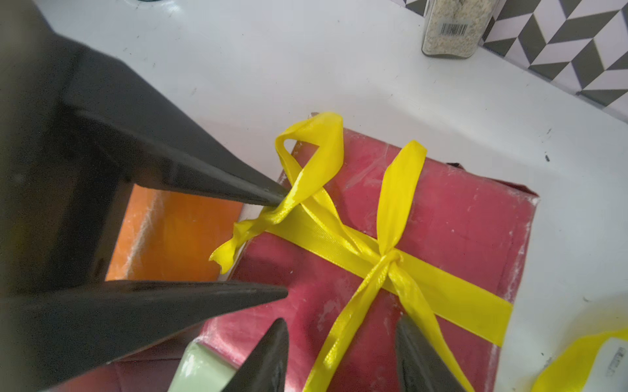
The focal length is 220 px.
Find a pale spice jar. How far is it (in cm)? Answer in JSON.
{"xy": [456, 19], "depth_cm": 20.7}
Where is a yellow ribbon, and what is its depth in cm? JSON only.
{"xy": [304, 221], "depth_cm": 12.0}
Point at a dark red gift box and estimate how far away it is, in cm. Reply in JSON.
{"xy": [469, 221], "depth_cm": 11.8}
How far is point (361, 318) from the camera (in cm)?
10.4
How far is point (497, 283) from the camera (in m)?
0.109
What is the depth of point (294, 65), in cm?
26.0
